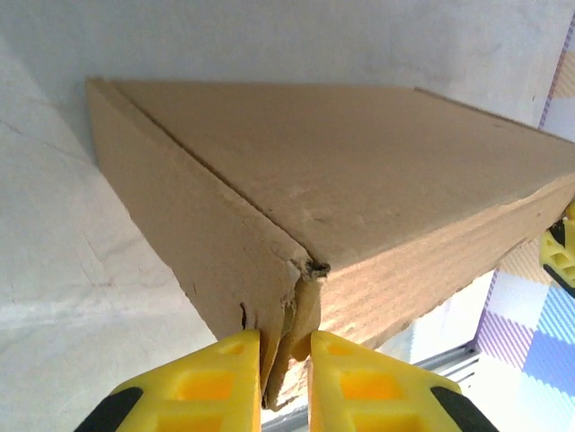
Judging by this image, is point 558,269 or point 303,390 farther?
point 558,269

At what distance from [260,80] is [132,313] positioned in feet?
0.582

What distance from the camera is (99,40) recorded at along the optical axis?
17.9 cm

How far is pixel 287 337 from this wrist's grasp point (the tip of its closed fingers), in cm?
1.2

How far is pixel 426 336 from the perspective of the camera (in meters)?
0.530

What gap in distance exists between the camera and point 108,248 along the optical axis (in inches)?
8.14

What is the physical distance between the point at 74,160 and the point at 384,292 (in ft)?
0.557

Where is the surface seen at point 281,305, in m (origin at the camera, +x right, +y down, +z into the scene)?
(0.000, 0.020, 0.081)

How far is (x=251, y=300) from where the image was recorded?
0.304 ft

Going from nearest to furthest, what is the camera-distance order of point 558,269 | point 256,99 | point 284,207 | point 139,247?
point 284,207, point 256,99, point 139,247, point 558,269

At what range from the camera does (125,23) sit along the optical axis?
18.4 cm

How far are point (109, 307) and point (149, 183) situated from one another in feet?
0.386

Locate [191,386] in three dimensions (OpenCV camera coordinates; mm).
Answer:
(-18, 34, 71)

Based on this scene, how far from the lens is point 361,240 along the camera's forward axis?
8.9 cm

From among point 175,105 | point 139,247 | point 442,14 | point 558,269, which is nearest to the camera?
point 175,105

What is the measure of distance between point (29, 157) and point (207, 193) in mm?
129

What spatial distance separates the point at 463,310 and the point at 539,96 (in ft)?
1.269

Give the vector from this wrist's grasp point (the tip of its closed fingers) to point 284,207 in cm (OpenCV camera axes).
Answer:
(0.0, -3.8, 0.3)

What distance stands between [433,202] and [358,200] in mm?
30

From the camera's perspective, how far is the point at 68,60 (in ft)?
0.567

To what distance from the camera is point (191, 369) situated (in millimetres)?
70

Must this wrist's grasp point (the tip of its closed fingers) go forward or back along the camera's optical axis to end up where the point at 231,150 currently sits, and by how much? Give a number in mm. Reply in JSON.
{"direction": "forward", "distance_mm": 29}

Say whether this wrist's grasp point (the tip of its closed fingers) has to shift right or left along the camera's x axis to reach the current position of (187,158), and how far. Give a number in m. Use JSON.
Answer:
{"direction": "left", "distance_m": 0.031}

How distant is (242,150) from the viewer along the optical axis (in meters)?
0.124

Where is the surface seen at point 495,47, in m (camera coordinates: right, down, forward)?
(0.275, -0.219, 0.451)

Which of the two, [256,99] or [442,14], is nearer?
[256,99]

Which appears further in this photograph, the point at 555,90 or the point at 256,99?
the point at 555,90
